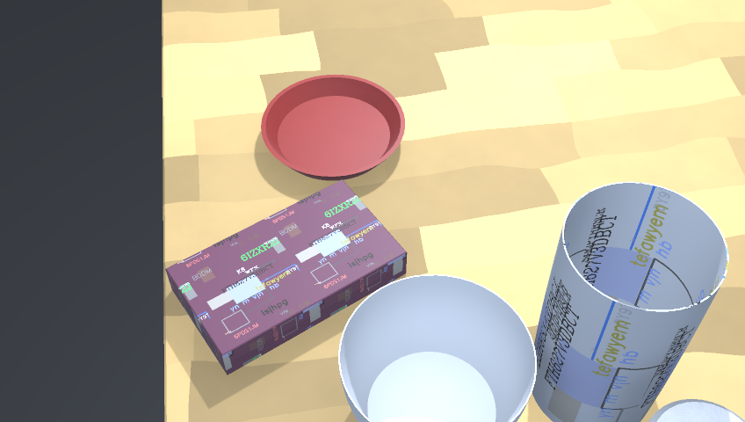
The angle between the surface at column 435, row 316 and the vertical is 15°.
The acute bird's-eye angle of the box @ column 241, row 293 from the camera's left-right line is 34°.
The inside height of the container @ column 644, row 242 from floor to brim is 17.4cm.
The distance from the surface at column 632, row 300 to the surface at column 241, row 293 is 30.3cm.
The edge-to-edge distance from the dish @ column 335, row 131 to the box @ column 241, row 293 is 1.3cm.
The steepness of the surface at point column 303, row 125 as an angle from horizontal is 0°.
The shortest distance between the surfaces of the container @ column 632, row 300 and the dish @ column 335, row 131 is 21.9cm.
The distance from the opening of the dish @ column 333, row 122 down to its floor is 1.6cm.
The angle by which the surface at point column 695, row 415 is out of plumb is 90°.
